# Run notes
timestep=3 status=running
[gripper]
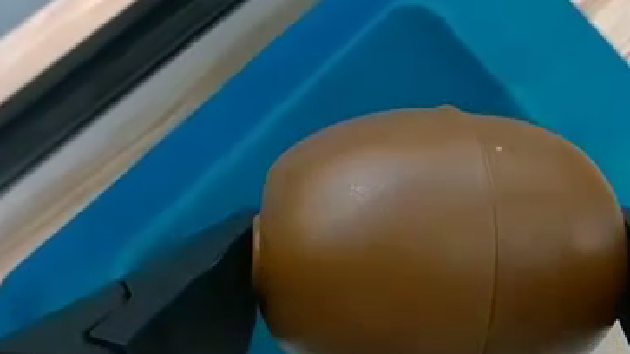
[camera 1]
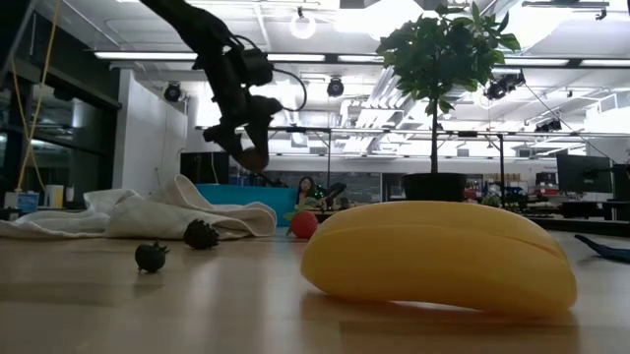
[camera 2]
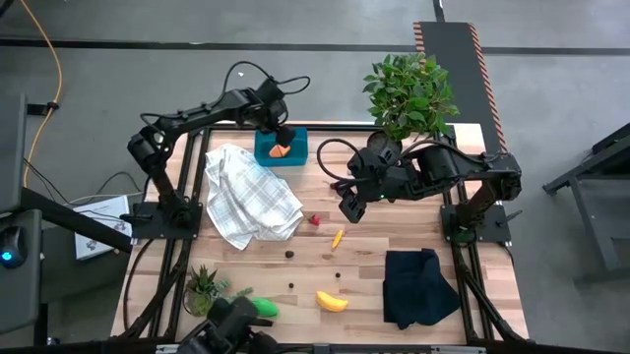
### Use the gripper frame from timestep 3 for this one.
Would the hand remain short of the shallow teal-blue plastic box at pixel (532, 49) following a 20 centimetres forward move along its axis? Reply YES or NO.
NO

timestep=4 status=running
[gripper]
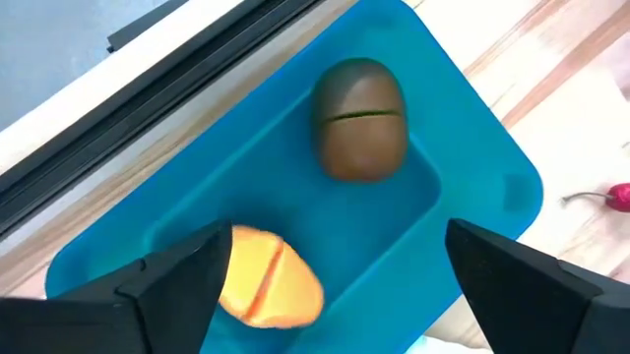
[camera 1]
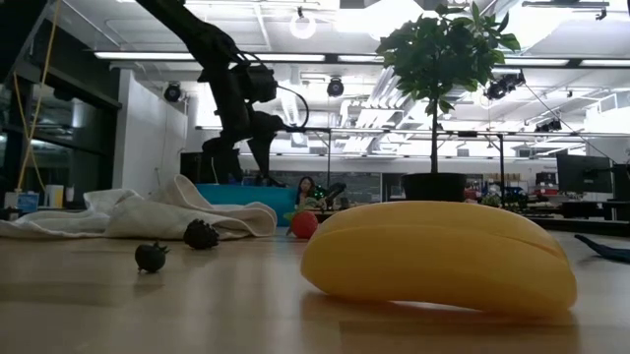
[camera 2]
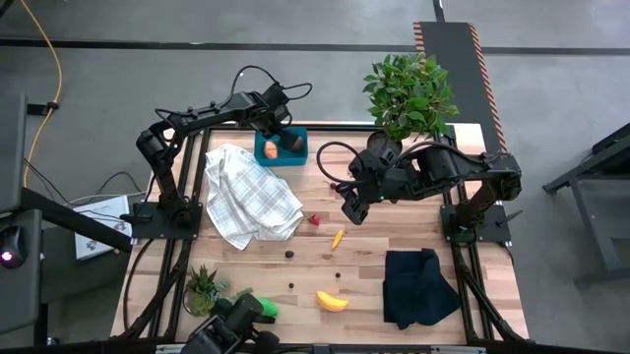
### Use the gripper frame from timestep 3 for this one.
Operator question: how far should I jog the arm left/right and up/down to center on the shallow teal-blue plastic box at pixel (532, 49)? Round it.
4 centimetres right; 2 centimetres up

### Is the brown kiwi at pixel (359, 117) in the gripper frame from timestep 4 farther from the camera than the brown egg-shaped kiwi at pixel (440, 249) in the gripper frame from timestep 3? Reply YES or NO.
YES

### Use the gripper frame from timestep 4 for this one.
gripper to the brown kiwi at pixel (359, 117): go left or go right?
Right

